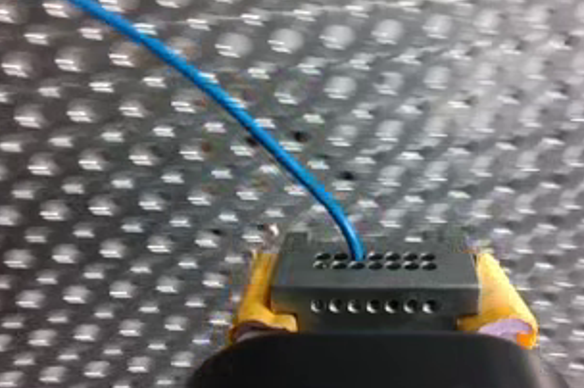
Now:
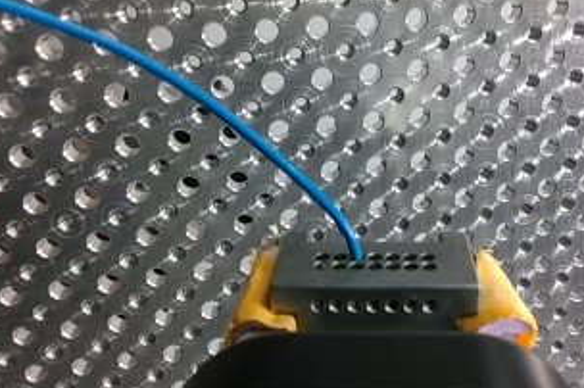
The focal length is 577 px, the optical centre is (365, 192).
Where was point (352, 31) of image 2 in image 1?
[519, 26]
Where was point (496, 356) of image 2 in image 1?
on the gripper
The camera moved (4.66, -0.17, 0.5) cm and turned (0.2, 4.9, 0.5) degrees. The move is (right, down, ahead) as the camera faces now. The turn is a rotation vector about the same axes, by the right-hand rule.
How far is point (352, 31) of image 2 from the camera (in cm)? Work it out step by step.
Same point in image 1: (519, 26)
Lens distortion: small
With the camera's turn undone = (519, 26) rotated by (-0.2, -4.9, -0.5) degrees = (466, 30)
Shift in x = 466 - 352 = 114 px
Pixels from centre = 466 - 365 = 101 px
Depth = (focal length * move right - pixels from centre * move ahead) / shift = (577 * 4.66 - 101 * 0.5) / 114 = (2688.82 - 50.5) / 114 = 2638.32 / 114 = 23.1 cm
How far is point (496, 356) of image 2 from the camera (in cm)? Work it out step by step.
Same point in image 1: it moves with the camera, so can't triangulate
Depth ~ 8.5 cm
